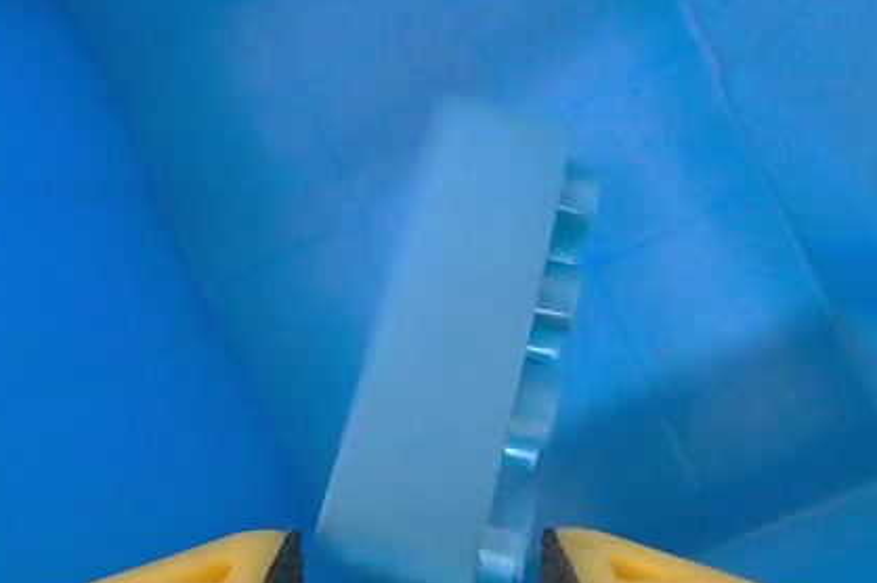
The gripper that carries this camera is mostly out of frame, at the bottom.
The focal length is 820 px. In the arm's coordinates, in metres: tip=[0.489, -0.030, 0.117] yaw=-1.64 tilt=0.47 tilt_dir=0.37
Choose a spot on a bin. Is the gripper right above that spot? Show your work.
Bin: pixel (103, 38)
Spot straight below the gripper: (439, 530)
Error right in the picture ≈ -0.097 m
Error up in the picture ≈ 0.085 m
Picture right, in the arm's axes = (cos(yaw), sin(yaw)) = (cos(-1.64), sin(-1.64)) = (-0.069, -0.998)
Picture up, in the arm's axes = (-sin(yaw), cos(yaw)) = (0.998, -0.069)
Move = error right · picture right + error up · picture up = -0.097 · (-0.069, -0.998) + 0.085 · (0.998, -0.069) = (0.092, 0.091) m
Goal = tip + move = (0.489, -0.030) + (0.092, 0.091) = (0.581, 0.061) m
Length of the move = √(0.092² + 0.091²) = 0.129 m
Lined up (within 0.02 m)? 0.129 ≥ 0.02, so no
